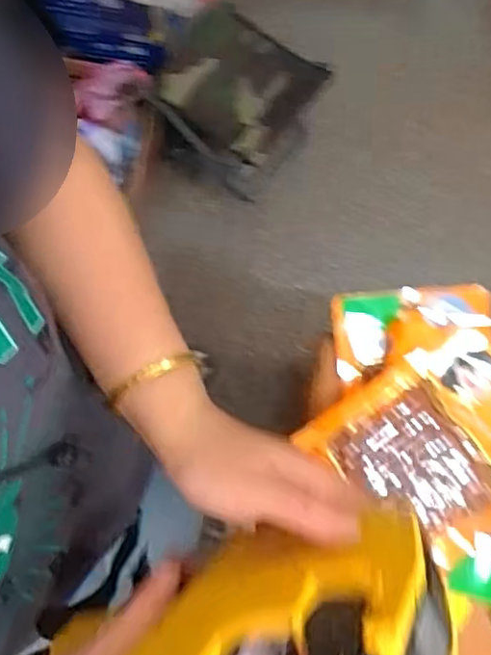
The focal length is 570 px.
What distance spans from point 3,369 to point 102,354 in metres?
0.115

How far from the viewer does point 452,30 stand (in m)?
1.385

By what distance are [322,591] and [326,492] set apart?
4.9 centimetres

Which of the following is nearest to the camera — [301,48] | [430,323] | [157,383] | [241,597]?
[241,597]

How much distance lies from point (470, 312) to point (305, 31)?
1.011 m

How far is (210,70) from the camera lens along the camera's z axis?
1065mm

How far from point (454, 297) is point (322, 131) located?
879 millimetres

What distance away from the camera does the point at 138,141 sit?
1155 mm

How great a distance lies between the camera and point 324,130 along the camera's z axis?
134.1 centimetres

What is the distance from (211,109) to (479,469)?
82.6 cm

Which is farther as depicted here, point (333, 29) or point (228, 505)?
point (333, 29)

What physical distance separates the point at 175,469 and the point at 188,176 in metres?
1.089

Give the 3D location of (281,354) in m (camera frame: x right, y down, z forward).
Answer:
(0.082, 0.048, 1.298)

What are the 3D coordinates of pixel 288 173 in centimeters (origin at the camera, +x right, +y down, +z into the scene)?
(11.1, -39.8, 140.7)

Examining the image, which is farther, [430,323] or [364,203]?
[364,203]

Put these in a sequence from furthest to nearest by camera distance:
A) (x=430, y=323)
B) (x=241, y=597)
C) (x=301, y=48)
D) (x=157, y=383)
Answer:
1. (x=301, y=48)
2. (x=430, y=323)
3. (x=157, y=383)
4. (x=241, y=597)

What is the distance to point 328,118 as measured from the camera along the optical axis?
1338 mm

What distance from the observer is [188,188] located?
4.381 feet

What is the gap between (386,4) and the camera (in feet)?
4.600

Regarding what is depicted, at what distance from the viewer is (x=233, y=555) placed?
1.132 feet

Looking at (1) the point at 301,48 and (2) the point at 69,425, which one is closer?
(2) the point at 69,425

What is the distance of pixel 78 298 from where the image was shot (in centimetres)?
36.1

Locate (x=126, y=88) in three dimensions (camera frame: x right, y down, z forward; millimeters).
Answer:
(-234, -474, 1061)
